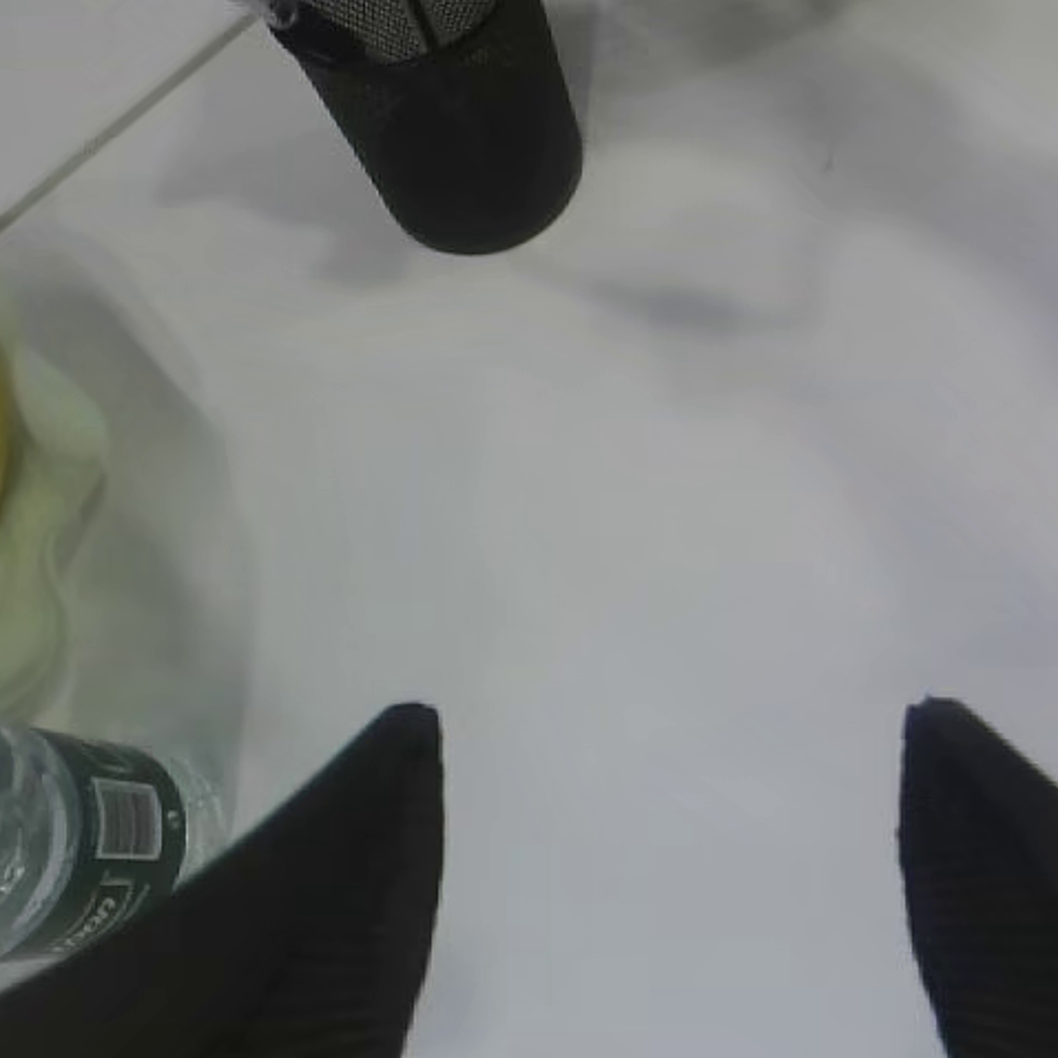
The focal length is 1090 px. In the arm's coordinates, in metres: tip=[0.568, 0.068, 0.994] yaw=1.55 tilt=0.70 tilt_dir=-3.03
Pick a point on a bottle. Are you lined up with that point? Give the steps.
Bottle: at (38, 848)
Where the gripper would land if lowered straight down: (736, 827)
Gap right in the image ≈ -0.162 m
Gap up in the image ≈ -0.008 m
Image right, in the arm's axes = (cos(yaw), sin(yaw)) = (cos(1.55), sin(1.55)) = (0.021, 1.000)
Image up, in the arm's axes = (-sin(yaw), cos(yaw)) = (-1.000, 0.021)
Move = gap right · image right + gap up · image up = -0.162 · (0.021, 1.000) + (-0.008) · (-1.000, 0.021) = (0.005, -0.162) m
Target = tip + move = (0.568, 0.068) + (0.005, -0.162) = (0.573, -0.094) m
Length of the move = √(0.005² + (-0.162)²) = 0.162 m
Lined up (within 0.02 m)? 0.162 ≥ 0.02, so no
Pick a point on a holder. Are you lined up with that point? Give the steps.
Holder: at (461, 107)
Where the gripper would land if lowered straight down: (736, 827)
Gap right in the image ≈ -0.078 m
Gap up in the image ≈ 0.207 m
Image right, in the arm's axes = (cos(yaw), sin(yaw)) = (cos(1.55), sin(1.55)) = (0.021, 1.000)
Image up, in the arm's axes = (-sin(yaw), cos(yaw)) = (-1.000, 0.021)
Move = gap right · image right + gap up · image up = -0.078 · (0.021, 1.000) + 0.207 · (-1.000, 0.021) = (-0.209, -0.074) m
Target = tip + move = (0.568, 0.068) + (-0.209, -0.074) = (0.359, -0.006) m
Length of the move = √((-0.209)² + (-0.074)²) = 0.222 m
Lined up (within 0.02 m)? 0.222 ≥ 0.02, so no
